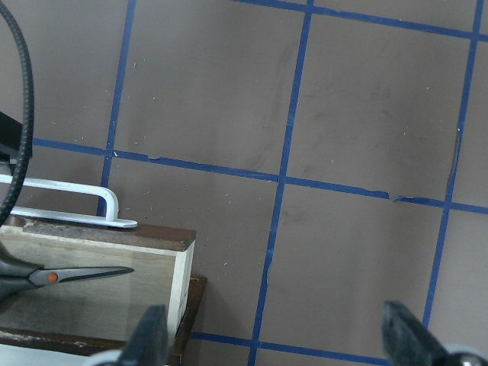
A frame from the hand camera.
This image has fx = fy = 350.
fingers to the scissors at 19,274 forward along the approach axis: 17.7 centimeters.
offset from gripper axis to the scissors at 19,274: 23.4 centimeters to the left, 5.0 centimeters down.
